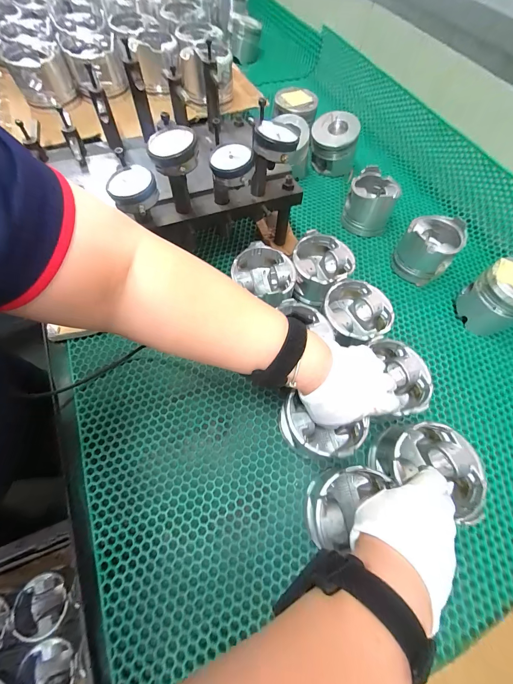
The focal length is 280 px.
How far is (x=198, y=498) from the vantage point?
355mm

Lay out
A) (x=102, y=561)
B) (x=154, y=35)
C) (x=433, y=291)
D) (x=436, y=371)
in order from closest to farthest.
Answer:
(x=102, y=561), (x=436, y=371), (x=433, y=291), (x=154, y=35)

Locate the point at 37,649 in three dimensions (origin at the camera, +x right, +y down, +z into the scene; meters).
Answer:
(-0.418, 0.587, 0.530)

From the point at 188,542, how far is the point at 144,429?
0.495 ft

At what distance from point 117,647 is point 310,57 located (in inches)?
55.09

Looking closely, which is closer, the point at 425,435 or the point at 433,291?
the point at 425,435

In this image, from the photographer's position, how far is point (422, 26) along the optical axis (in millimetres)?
608

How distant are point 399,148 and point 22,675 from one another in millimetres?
1429

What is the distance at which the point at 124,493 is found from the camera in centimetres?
35.3

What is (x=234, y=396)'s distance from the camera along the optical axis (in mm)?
416

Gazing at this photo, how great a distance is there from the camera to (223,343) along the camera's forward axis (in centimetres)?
23.3

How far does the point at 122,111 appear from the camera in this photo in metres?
0.617

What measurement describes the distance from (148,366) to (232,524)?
24.8 centimetres

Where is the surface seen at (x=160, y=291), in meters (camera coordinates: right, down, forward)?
(-0.072, -0.038, 0.210)

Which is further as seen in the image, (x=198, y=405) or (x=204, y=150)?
(x=204, y=150)

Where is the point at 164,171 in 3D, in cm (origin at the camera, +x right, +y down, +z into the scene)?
(-10.3, -19.1, 31.1)

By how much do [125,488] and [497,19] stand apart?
3.179ft

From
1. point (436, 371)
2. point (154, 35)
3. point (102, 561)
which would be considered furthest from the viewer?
point (154, 35)

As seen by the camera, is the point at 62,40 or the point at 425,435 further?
the point at 62,40

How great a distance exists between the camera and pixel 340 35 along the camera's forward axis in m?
0.792

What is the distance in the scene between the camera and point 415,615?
0.174 meters

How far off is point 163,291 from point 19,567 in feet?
2.774

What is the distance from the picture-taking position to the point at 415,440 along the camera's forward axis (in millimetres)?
363
